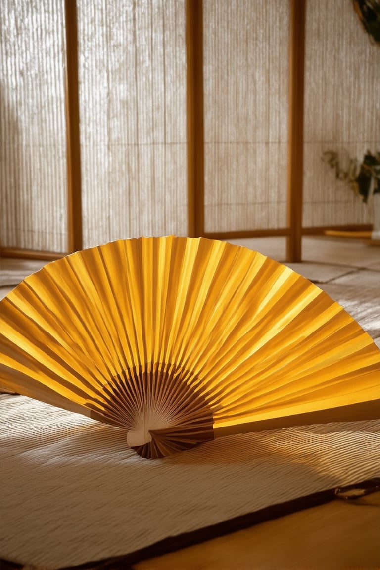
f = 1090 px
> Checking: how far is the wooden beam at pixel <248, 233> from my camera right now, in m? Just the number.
4.84
